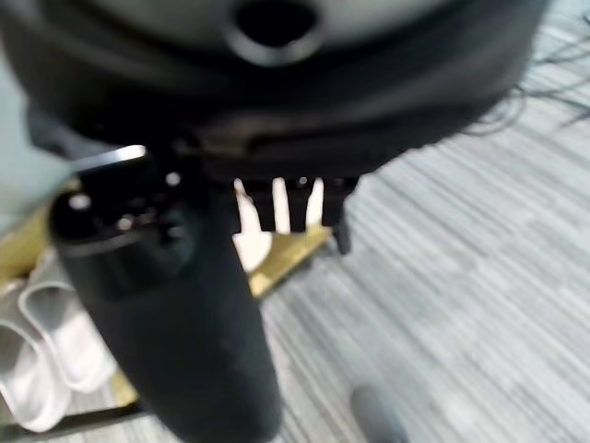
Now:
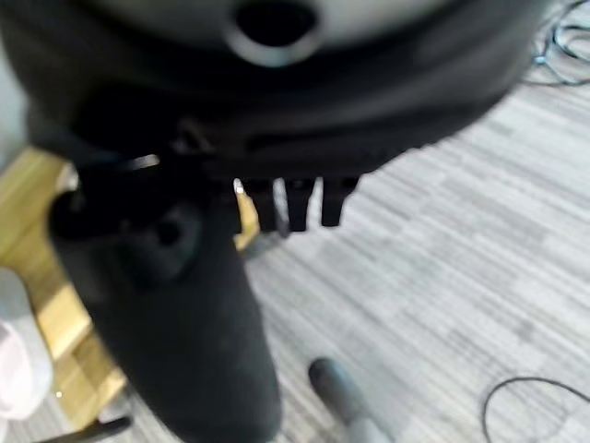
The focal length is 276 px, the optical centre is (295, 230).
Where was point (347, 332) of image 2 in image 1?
[398, 364]
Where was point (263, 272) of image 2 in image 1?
[316, 286]
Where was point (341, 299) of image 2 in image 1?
[396, 328]
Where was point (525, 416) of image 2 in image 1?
out of view
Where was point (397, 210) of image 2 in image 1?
[471, 244]
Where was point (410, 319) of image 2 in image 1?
[471, 365]
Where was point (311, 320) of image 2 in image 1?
[360, 343]
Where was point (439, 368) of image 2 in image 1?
[496, 425]
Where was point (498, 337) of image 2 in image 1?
[568, 403]
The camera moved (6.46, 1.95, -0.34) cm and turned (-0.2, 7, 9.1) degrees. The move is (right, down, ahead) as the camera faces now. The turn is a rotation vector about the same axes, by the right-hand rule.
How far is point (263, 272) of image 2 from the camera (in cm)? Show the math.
Match in image 1: (316, 286)
Lens distortion: small
With the camera's turn undone = (316, 286) rotated by (0.2, -7, -9.1) degrees = (291, 283)
Shift in x = 291 − 263 = 28 px
Pixels from centre = 291 − 295 = -4 px
Depth = (focal length × move right − pixels from centre × move ahead) / shift = (276 × 6.46 − (-4) × (-0.34)) / 28 = (1782.96 − 1.36) / 28 = 1781.6 / 28 = 63.6 cm
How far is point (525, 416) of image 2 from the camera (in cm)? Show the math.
Match in image 1: out of view, so can't triangulate
Depth ≈ 47.0 cm
